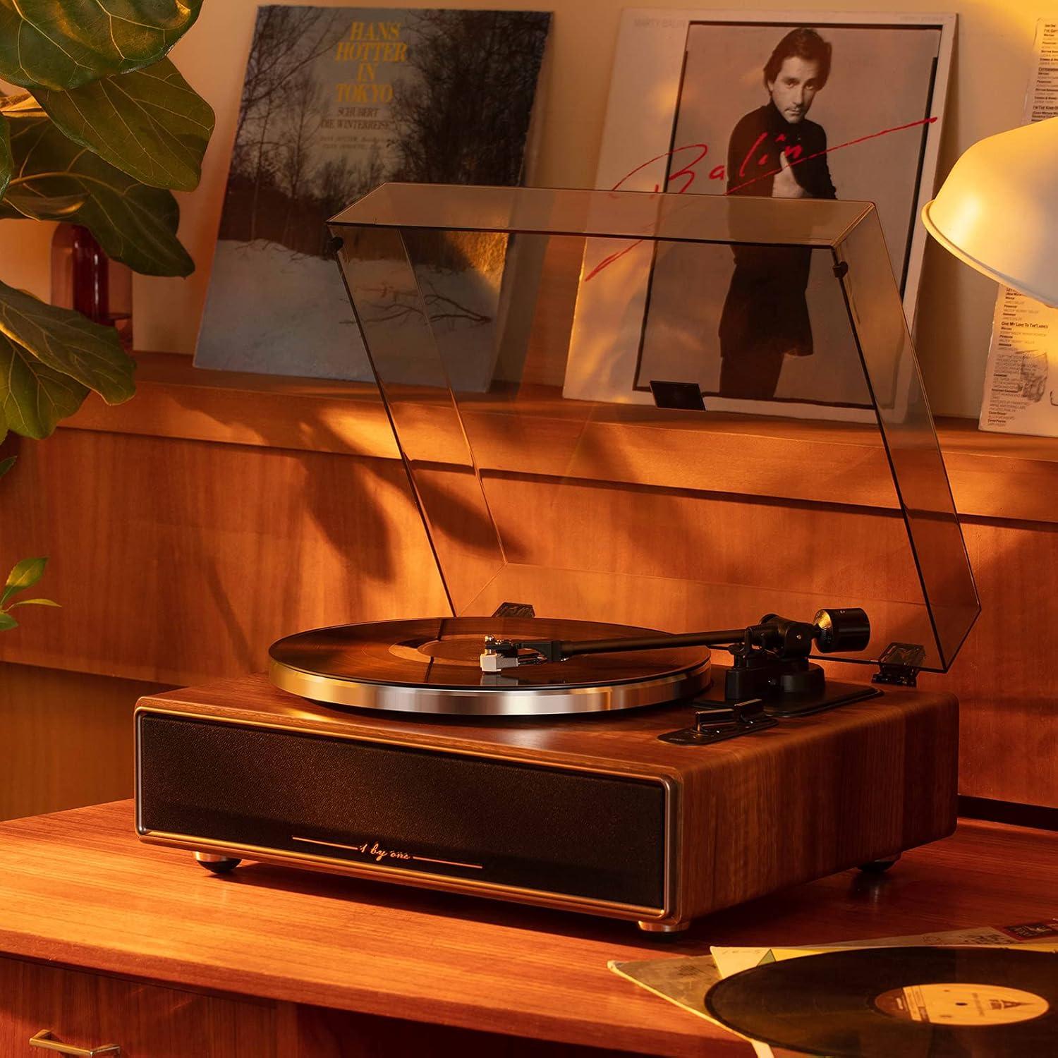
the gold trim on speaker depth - 163 cm
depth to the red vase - 230 cm
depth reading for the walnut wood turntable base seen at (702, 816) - 155 cm
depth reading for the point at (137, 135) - 186 cm
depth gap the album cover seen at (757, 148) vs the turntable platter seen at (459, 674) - 34 cm
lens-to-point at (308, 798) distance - 167 cm
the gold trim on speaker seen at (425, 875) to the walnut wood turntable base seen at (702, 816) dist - 19 cm
